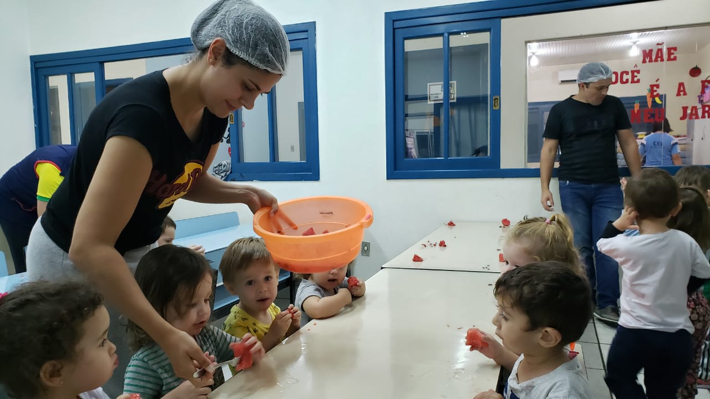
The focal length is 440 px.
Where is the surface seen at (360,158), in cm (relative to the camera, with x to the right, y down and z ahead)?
(5, -35, 375)

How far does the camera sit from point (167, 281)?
115 centimetres

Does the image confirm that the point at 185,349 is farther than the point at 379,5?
No

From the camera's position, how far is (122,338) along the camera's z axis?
1.25 meters

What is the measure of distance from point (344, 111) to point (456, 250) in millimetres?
1763

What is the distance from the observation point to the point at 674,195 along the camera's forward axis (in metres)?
1.55

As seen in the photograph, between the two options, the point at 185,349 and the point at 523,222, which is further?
the point at 523,222

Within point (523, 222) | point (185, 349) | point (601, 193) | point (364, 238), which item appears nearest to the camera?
point (185, 349)

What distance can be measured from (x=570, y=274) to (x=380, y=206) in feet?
9.02

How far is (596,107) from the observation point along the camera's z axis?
3088 mm

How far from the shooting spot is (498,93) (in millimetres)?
3438

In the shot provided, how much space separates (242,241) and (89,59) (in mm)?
3757

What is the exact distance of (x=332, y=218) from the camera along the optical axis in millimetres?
1623

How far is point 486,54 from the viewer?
347 cm

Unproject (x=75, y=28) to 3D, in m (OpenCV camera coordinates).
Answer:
(-2.73, -1.67, 4.32)

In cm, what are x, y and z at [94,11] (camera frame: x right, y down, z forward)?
(-250, -181, 425)

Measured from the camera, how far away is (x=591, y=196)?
310cm

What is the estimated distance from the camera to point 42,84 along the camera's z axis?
4461mm

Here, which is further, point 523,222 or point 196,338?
point 523,222

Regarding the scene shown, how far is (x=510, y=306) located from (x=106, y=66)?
185 inches

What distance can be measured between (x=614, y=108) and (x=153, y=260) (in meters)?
3.12

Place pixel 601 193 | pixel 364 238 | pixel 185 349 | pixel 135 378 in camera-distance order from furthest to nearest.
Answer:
pixel 364 238, pixel 601 193, pixel 135 378, pixel 185 349

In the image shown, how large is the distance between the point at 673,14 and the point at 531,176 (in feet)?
4.75
